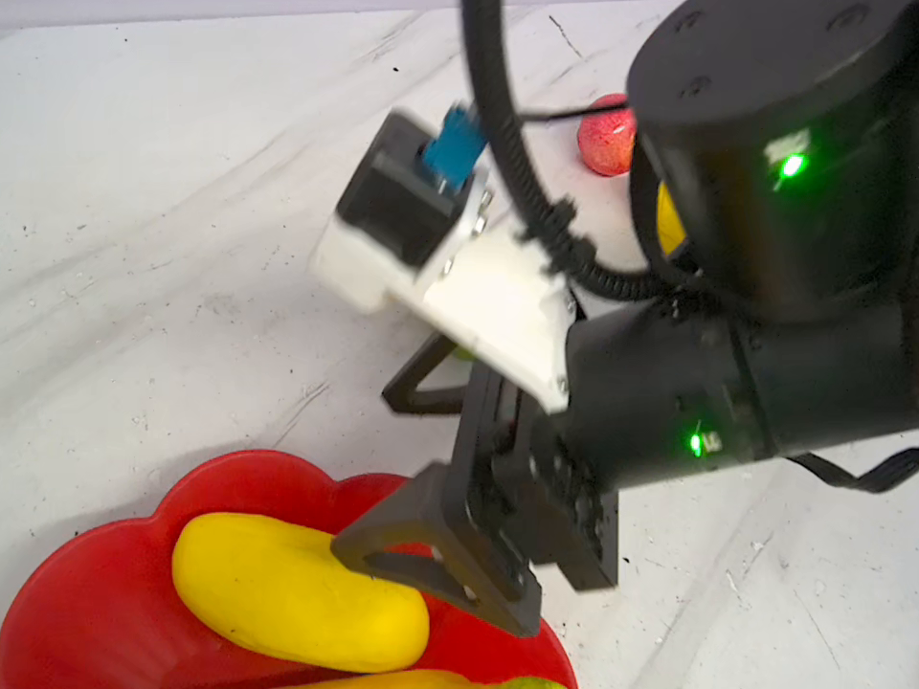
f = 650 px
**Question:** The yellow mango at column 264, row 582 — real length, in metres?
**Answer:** Looks like 0.117 m.

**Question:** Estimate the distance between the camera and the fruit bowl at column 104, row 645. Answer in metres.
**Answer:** 0.282 m.

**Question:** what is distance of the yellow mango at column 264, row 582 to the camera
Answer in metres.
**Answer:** The yellow mango at column 264, row 582 sits about 0.279 m away.

